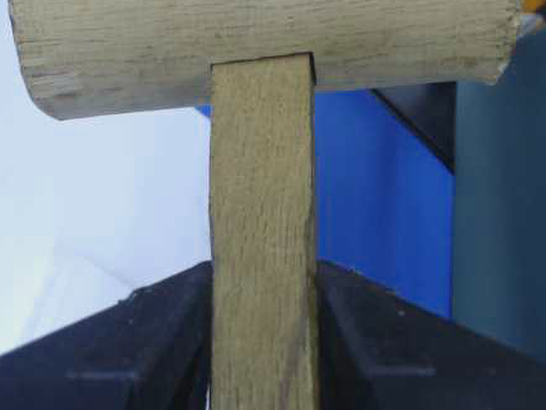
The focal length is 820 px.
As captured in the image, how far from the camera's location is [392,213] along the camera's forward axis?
58.9 cm

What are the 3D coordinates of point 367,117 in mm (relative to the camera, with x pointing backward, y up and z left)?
(-618, 65, -71)

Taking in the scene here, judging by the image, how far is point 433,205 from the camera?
2.070ft

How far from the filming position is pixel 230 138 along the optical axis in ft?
0.505

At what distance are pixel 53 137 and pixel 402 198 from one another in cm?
29.2

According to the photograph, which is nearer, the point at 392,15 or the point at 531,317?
the point at 392,15

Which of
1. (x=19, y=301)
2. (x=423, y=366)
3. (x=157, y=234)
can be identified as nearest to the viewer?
(x=423, y=366)

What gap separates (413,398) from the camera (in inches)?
3.17

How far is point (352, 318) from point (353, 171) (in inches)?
18.54

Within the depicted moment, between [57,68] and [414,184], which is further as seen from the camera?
[414,184]

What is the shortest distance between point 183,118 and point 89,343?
38.4cm

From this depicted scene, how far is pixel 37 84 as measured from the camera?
0.526 feet

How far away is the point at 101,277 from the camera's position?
1.173 ft

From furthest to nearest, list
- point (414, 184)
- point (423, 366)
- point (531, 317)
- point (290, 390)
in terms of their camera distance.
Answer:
1. point (414, 184)
2. point (531, 317)
3. point (290, 390)
4. point (423, 366)

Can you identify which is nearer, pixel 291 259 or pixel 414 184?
pixel 291 259

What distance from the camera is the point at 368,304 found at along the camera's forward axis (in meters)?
0.115

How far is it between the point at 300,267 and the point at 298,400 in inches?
0.91

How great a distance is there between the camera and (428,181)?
25.34 inches

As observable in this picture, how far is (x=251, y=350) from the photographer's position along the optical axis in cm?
13.7

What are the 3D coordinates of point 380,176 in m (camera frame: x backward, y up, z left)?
(-0.598, 0.021, -0.079)

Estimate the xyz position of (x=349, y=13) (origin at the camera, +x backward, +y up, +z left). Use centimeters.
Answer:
(-15.7, 3.6, -1.4)

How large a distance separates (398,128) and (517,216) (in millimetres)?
121

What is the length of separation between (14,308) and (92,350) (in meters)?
0.261
